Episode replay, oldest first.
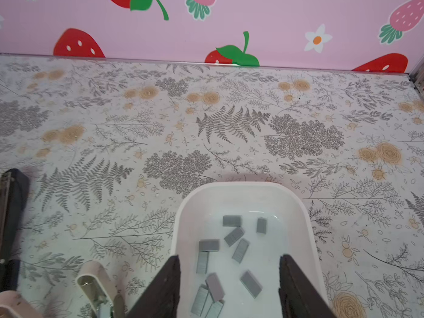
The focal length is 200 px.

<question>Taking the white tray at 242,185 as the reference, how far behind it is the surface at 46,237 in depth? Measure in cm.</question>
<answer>6.1</answer>
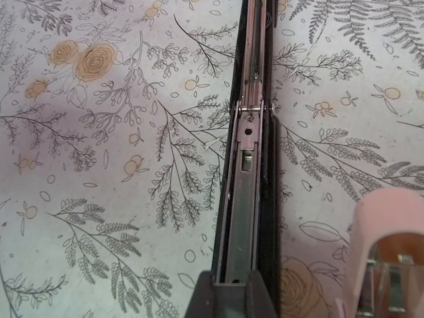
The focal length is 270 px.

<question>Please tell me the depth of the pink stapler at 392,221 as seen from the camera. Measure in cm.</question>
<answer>7.5</answer>
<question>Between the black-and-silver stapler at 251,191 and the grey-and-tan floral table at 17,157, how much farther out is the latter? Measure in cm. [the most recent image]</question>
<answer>8.8</answer>
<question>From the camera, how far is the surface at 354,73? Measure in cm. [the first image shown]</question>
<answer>46.9</answer>
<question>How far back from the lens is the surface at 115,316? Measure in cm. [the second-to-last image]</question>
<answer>25.1</answer>
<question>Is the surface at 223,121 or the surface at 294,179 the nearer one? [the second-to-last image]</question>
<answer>surface at 294,179</answer>
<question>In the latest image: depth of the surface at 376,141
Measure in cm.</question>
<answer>14.9</answer>
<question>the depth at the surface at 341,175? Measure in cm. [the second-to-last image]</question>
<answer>33.4</answer>
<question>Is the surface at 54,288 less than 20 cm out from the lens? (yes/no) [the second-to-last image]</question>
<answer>no</answer>
